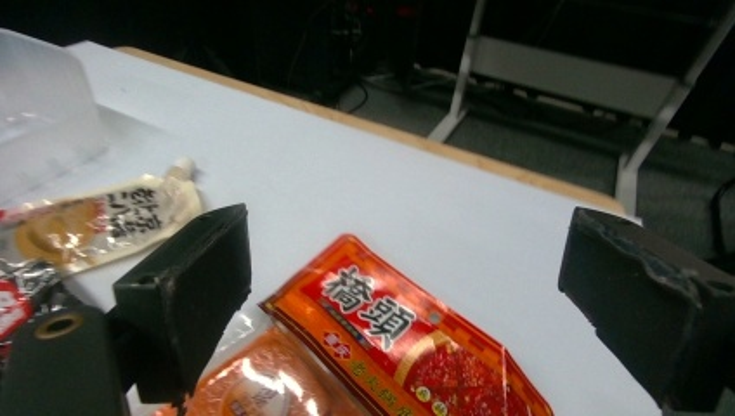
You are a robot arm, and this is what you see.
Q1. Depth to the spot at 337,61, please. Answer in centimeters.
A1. 175.8 centimeters.

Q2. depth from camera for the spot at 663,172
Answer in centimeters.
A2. 153.8 centimeters.

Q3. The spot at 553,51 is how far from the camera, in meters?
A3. 1.432 meters.

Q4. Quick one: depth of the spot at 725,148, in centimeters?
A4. 168.4 centimeters.

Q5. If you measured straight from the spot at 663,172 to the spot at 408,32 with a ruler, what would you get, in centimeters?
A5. 121.8 centimeters.

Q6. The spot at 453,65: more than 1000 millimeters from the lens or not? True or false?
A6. True.

